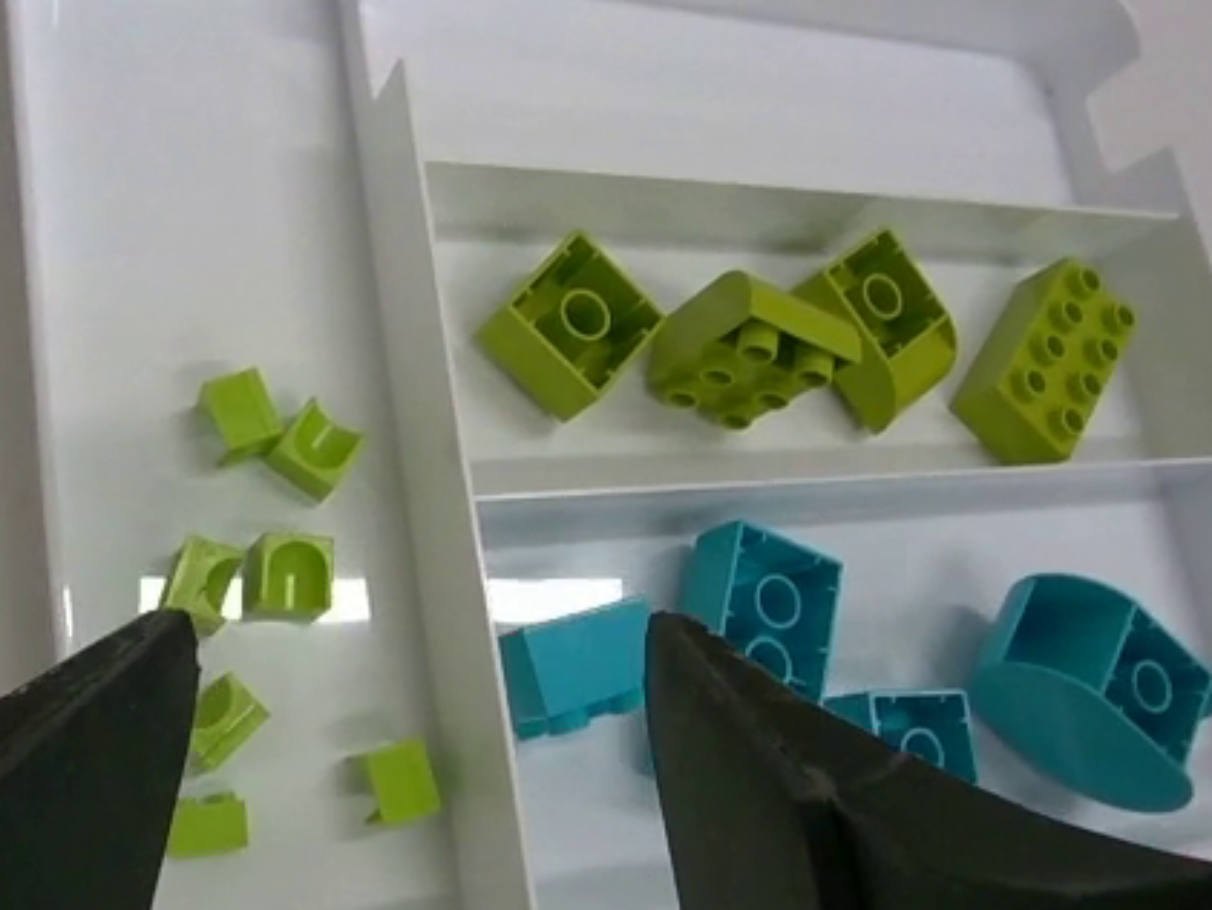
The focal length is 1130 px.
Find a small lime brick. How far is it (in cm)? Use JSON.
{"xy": [237, 404], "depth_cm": 24.4}
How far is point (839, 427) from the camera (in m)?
0.32
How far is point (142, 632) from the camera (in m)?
0.13
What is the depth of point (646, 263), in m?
0.31
